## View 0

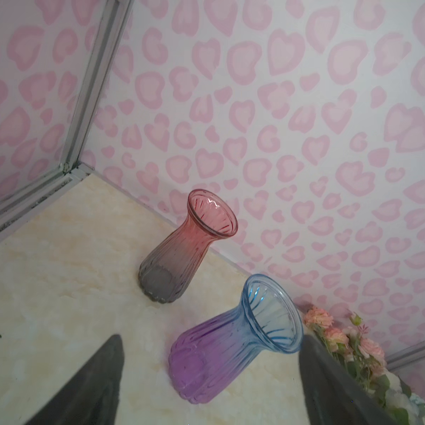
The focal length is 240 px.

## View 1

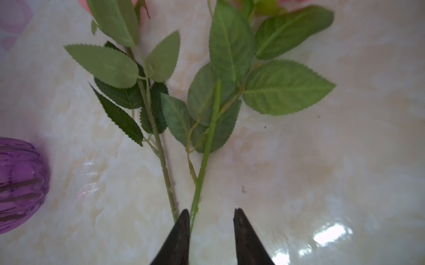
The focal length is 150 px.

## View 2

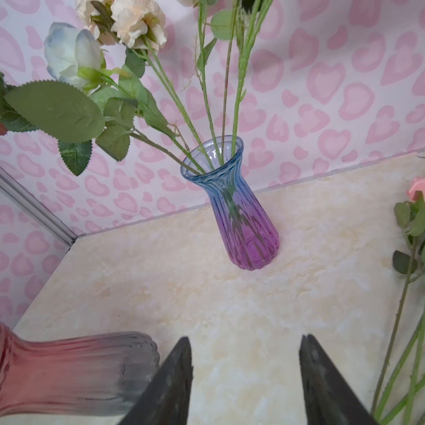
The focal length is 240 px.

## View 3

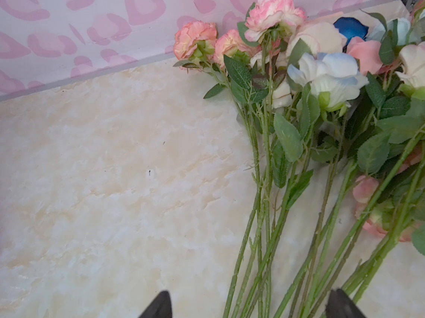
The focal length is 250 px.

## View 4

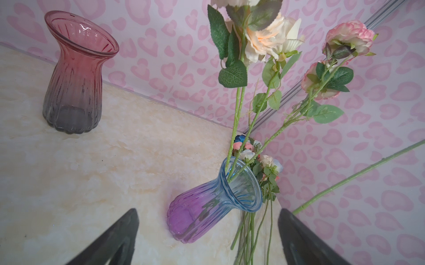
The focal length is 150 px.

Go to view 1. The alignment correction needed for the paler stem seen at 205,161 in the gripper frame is 0.003 metres to the left and 0.013 metres up.
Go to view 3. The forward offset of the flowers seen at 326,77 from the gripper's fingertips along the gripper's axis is 0.198 metres.
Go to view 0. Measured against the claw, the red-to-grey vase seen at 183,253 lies left.
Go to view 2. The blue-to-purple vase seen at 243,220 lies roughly 0.301 metres from the fingertips.
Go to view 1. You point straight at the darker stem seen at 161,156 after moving 0.046 metres to the left and 0.006 metres up.
